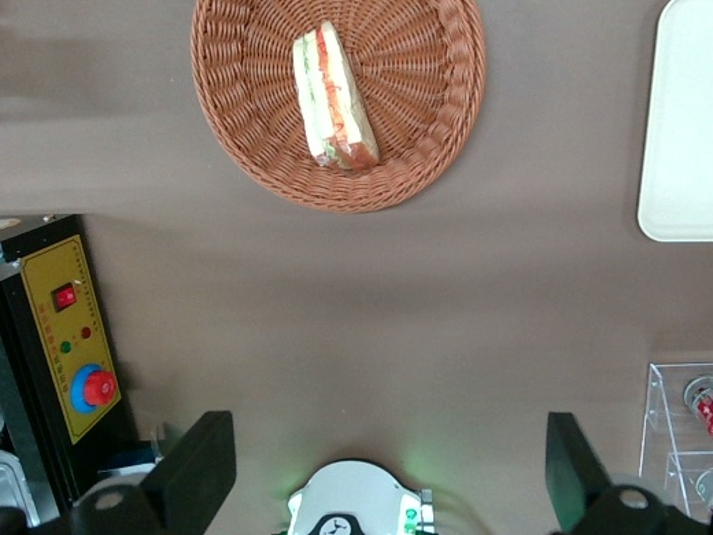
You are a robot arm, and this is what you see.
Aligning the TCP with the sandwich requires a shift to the left.
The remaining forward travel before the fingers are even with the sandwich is 14.1 inches.
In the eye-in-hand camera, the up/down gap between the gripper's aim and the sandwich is 5.3 inches up.
